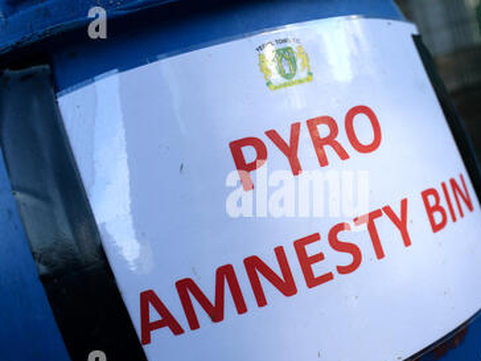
Say the depth of the green and yellow emblem. (Unit: cm) Number only.
Answer: 64.0
How much distance separates the camera from pixel (479, 304)? (Unit: cm) Number only.
Answer: 69.9
How far into the scene is pixel (453, 193), counting from the camera? (Unit: cm) Number only.
Answer: 70.0
In this picture, how far from the camera is pixel (222, 11)? (Unit: cm) Number only.
Answer: 64.0
Find the distance between the green and yellow emblem at (284, 64) and pixel (222, 11). (Unit: cm) Number only.
Answer: 6.8
